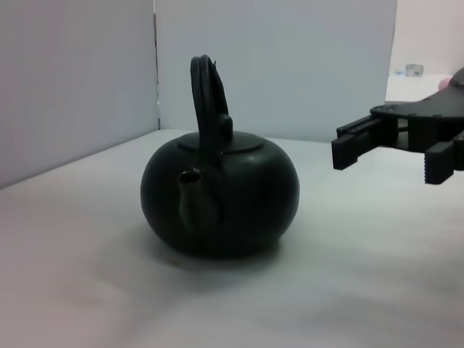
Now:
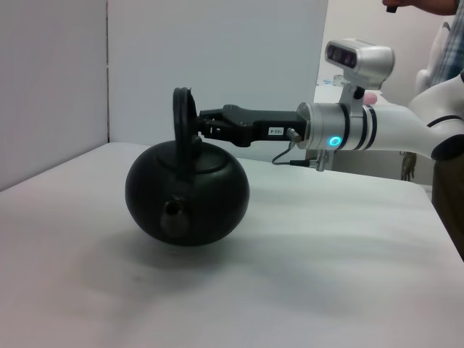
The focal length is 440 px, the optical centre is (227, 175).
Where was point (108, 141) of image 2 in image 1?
[158, 128]
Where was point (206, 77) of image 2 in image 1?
[261, 52]
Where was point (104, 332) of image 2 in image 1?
[122, 329]
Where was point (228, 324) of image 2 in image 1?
[284, 324]
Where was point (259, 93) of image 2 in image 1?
[322, 64]
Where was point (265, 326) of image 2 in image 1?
[336, 329]
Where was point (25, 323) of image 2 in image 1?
[29, 315]
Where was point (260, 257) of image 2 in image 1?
[327, 243]
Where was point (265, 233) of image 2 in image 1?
[333, 217]
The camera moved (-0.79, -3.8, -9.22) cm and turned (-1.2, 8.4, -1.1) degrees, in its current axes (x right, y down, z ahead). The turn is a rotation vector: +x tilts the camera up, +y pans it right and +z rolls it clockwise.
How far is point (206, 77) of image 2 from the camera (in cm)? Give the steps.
Same point in image 1: (261, 52)
Lens distortion: small
With the camera's turn undone = (261, 52) rotated by (1.2, -8.4, 1.1) degrees = (199, 42)
Shift in y = 42 − 77 = -35 px
Pixels from centre = 42 − 175 = -133 px
Depth = (focal length × move down − pixels from centre × move ahead) / shift = (440 × (-3.8) − (-133) × (-9.22)) / (-35) = (-1672 − 1226.26) / (-35) = -2898.26 / (-35) = 82.8 cm
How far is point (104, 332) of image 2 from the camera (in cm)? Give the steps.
Same point in image 1: (122, 329)
Lens distortion: small
With the camera's turn undone = (122, 329) rotated by (1.2, -8.4, 1.1) degrees = (49, 323)
Shift in x = 49 − 104 = -55 px
Pixels from centre = 49 − 227 = -178 px
Depth = (focal length × move right − pixels from centre × move ahead) / shift = (440 × (-0.79) − (-178) × (-9.22)) / (-55) = (-347.6 − 1641.16) / (-55) = -1988.76 / (-55) = 36.2 cm
